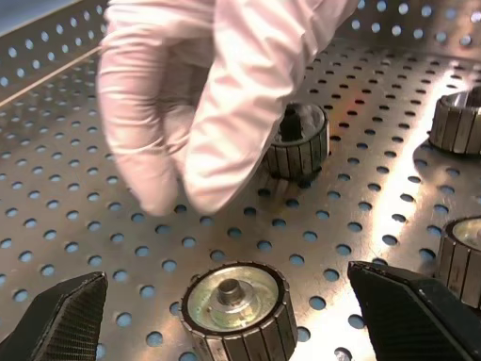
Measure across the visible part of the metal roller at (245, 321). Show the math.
Physical size ≈ 4.1 cm
Opposite edges: (188, 333), (293, 312)
Size in the image = sqrt((293 - 188)^2 + (333 - 312)^2) = 107 px
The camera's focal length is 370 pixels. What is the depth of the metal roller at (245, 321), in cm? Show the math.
Distance = focal length * physical size / size in the image = 370 * 4.1 / 107 = 14.2 cm
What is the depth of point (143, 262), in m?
0.22
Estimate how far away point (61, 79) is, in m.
0.42
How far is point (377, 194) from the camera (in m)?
0.23
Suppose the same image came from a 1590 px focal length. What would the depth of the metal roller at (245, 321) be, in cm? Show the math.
Distance = focal length * physical size / size in the image = 1590 * 4.1 / 107 = 60.9 cm
